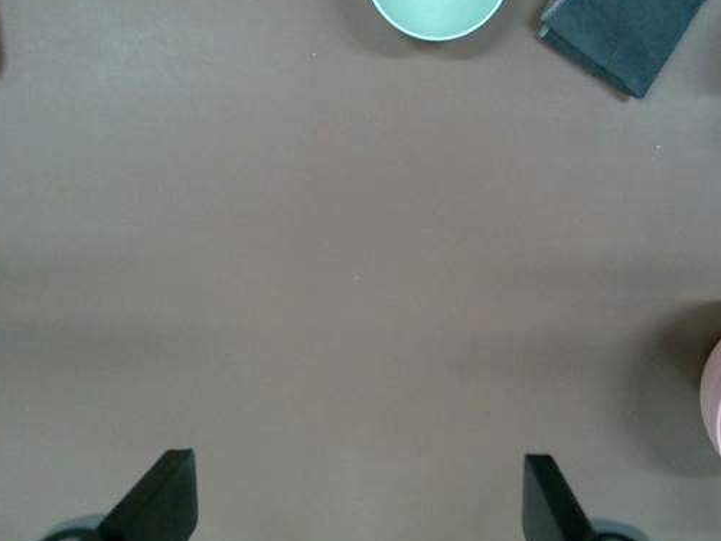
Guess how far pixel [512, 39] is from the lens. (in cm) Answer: 49.0 cm
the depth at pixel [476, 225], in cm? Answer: 53.2 cm
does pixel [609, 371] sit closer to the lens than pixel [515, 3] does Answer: no
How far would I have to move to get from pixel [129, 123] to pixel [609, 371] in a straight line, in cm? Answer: 52.9 cm
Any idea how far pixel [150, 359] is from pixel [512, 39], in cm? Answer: 47.0 cm
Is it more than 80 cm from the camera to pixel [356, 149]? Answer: no
